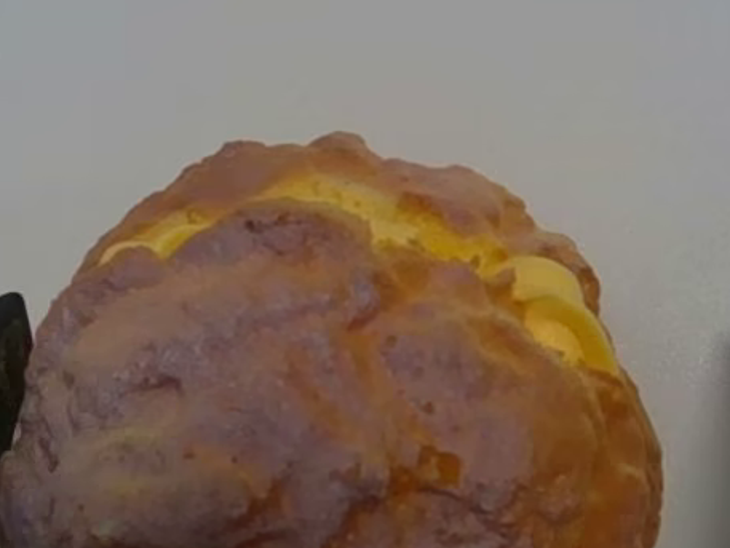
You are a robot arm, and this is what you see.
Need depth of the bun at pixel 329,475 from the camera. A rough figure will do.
Looks like 8 cm.
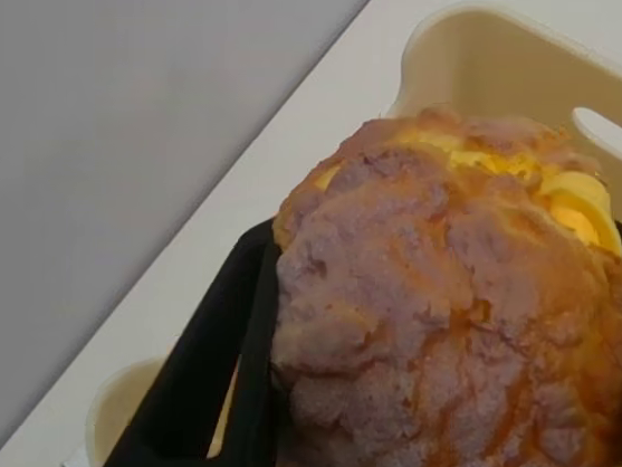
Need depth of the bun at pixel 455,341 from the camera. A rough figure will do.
Looks like 10 cm.
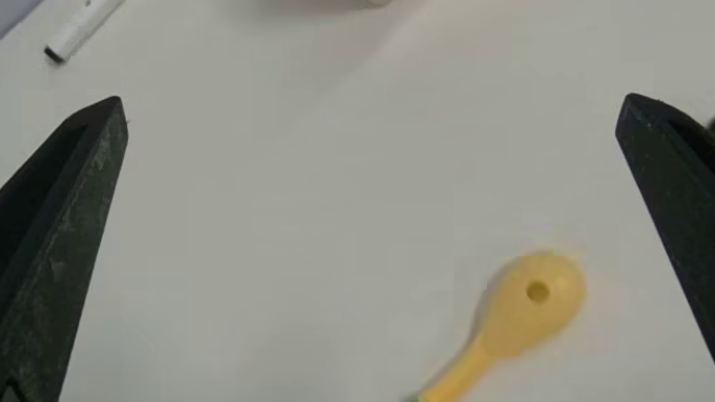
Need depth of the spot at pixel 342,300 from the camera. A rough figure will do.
Looks like 36 cm.
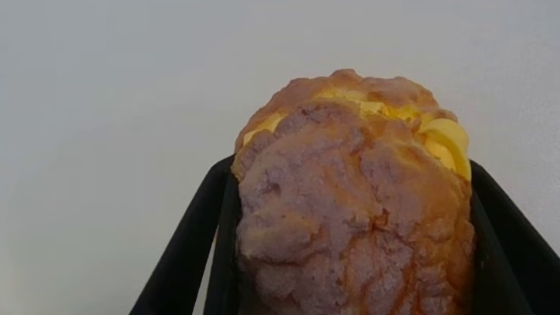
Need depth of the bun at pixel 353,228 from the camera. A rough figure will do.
Looks like 10 cm.
